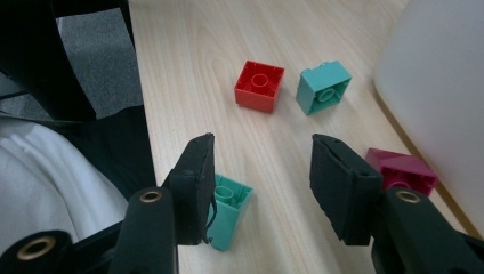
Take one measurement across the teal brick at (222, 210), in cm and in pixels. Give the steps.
Real size: about 4.0 cm
Edges: (210, 241), (234, 181)
Apparent size = sqrt((234 - 210)^2 + (241 - 181)^2) = 65 px
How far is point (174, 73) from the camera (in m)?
0.228
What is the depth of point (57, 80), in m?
0.328
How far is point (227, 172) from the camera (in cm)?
18.0
